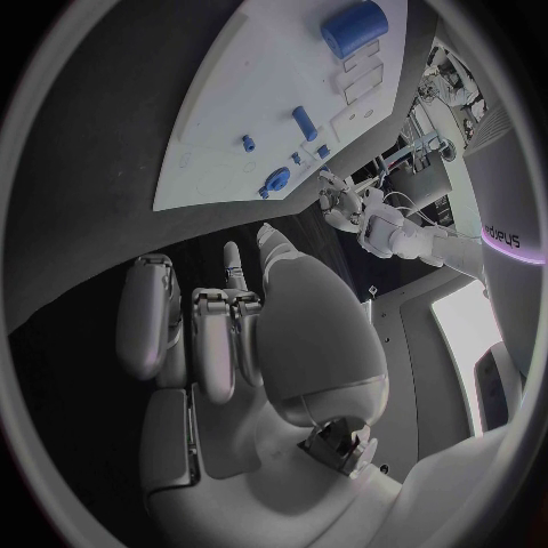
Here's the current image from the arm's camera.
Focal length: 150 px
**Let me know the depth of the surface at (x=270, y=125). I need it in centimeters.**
About 15.5 cm from the camera.

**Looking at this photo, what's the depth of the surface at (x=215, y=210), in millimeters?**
It's 306 mm away.

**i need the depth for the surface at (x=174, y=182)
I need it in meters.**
Looks like 0.164 m.

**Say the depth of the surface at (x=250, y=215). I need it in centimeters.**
Around 46.0 cm.

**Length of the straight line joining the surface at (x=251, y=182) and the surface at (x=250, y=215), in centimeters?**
Roughly 18.0 cm in a straight line.

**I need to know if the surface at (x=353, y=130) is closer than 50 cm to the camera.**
Yep.

